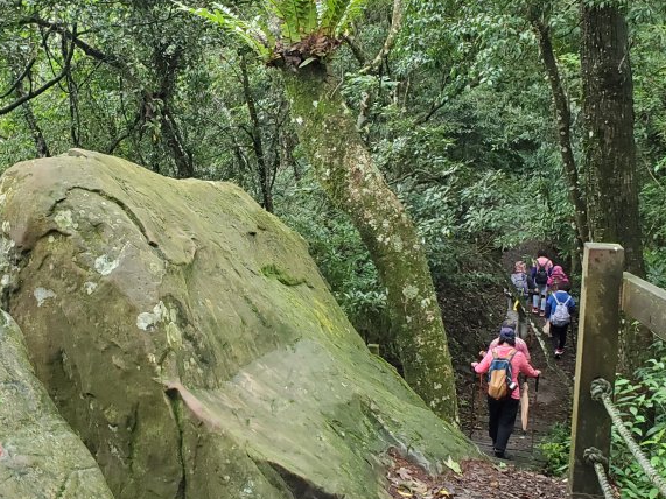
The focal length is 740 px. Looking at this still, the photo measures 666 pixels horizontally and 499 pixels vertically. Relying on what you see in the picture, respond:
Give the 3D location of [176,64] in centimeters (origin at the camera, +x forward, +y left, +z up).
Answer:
(1038, 227, 269)

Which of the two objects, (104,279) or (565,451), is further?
(565,451)

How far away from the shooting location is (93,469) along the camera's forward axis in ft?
9.86

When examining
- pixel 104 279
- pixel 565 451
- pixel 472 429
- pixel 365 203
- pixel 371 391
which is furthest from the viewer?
pixel 472 429

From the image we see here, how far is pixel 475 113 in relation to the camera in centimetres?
1481

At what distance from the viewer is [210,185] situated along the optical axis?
665 centimetres

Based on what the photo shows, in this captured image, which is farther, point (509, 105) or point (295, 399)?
point (509, 105)

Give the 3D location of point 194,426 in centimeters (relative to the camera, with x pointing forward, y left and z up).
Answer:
(391, 75, -94)

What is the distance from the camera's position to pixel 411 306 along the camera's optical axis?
7248 millimetres

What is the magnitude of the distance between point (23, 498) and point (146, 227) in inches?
84.5

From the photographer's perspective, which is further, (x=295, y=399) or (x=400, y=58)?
(x=400, y=58)

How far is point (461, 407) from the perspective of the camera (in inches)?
441

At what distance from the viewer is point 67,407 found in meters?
3.97

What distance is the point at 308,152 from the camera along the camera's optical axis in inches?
287

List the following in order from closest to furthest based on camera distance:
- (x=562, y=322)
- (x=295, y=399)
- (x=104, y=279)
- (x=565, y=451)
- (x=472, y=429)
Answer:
(x=104, y=279), (x=295, y=399), (x=565, y=451), (x=472, y=429), (x=562, y=322)

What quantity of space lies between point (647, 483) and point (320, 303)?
3.12 meters

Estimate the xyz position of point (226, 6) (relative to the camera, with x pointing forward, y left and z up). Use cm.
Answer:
(997, 148, 338)

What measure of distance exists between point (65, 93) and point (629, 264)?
8416 millimetres

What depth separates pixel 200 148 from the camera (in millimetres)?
11667

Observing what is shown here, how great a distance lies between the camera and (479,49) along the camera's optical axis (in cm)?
998

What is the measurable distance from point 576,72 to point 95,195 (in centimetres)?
1017

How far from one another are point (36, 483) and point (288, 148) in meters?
10.7

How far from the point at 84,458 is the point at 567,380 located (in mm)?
10655
